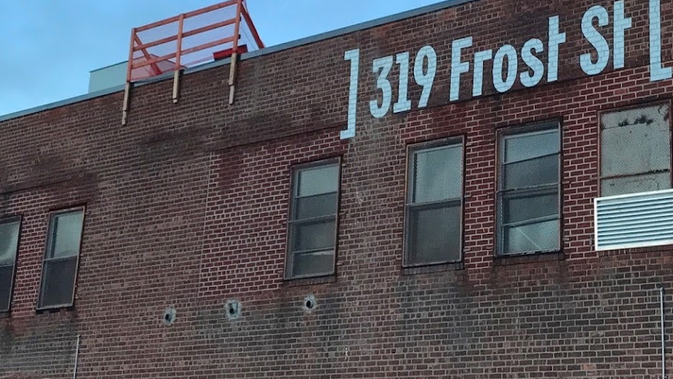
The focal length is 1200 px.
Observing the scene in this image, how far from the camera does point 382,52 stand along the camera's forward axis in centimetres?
1715

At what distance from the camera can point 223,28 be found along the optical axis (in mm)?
19753

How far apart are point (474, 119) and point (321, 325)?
11.6 ft

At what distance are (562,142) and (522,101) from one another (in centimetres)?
87

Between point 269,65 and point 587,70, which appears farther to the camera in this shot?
point 269,65

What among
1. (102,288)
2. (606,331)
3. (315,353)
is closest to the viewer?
(606,331)

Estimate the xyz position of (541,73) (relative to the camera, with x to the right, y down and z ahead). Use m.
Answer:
(2.65, -1.49, 15.42)

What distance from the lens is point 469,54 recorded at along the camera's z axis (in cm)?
1619

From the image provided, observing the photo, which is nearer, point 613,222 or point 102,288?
point 613,222

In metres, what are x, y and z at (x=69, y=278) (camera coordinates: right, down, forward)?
(-4.48, 1.49, 20.12)

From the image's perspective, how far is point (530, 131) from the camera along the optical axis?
15417 millimetres

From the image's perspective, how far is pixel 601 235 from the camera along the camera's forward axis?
14293 mm

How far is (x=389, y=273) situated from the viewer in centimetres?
1610

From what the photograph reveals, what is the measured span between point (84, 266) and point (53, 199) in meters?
1.63

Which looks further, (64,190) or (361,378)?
(64,190)

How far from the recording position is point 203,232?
18.4m

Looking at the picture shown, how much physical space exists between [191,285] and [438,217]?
4.43 metres

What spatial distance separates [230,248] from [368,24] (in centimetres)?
392

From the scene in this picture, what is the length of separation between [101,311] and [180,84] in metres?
3.90

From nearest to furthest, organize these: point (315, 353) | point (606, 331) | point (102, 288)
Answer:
point (606, 331) < point (315, 353) < point (102, 288)

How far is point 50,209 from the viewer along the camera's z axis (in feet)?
68.0

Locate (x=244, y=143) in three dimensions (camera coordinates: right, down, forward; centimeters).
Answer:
(-141, -70, 1839)

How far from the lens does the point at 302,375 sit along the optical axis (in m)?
16.5
